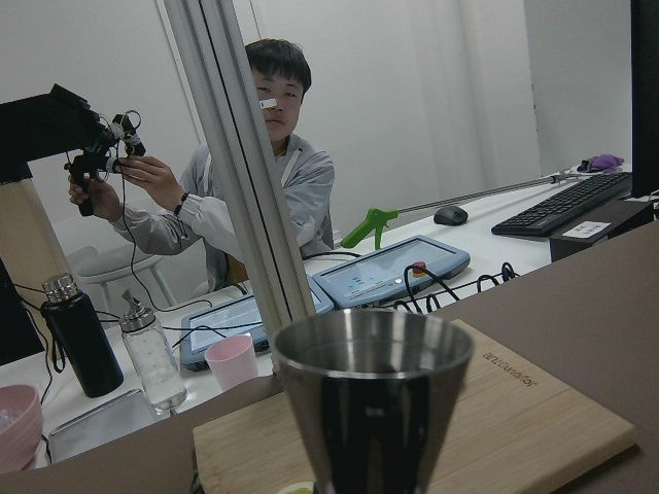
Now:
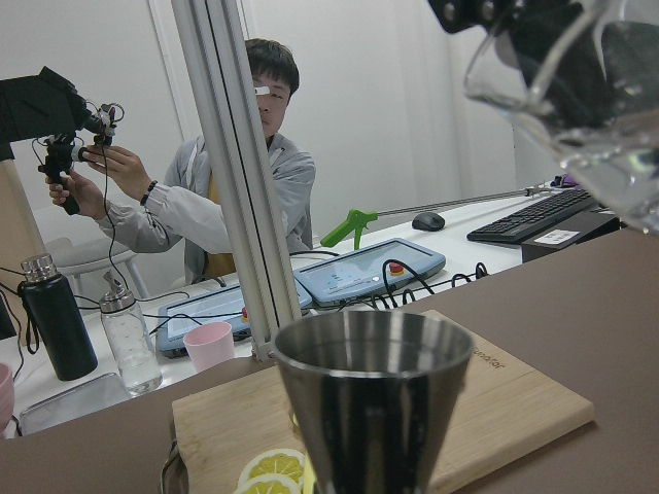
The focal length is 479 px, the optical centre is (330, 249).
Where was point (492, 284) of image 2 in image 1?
[520, 287]
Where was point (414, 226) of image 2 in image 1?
[436, 221]
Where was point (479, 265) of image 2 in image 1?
[505, 264]
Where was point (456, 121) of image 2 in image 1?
[475, 108]
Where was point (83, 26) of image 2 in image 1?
[96, 36]
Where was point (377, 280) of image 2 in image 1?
[399, 282]
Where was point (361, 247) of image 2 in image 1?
[383, 246]
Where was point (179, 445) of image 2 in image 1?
[201, 477]
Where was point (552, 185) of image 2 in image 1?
[579, 170]
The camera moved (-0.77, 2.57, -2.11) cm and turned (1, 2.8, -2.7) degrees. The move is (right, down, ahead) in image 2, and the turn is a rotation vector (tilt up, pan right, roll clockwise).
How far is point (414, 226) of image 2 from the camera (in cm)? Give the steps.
Match in image 1: (436, 221)
Lens distortion: small
Without the rotation = (436, 221) rotated by (-1, -2.8, 2.7) degrees = (413, 234)
Disparity in y = 234 - 226 = 8 px, too small to triangulate
Estimated depth ≈ 137.8 cm
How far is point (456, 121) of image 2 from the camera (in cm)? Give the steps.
Match in image 1: (475, 108)
Lens distortion: small
Without the rotation = (475, 108) rotated by (-1, -2.8, 2.7) degrees = (455, 125)
Disparity in y = 125 - 121 = 4 px, too small to triangulate
Estimated depth ≈ 250.5 cm
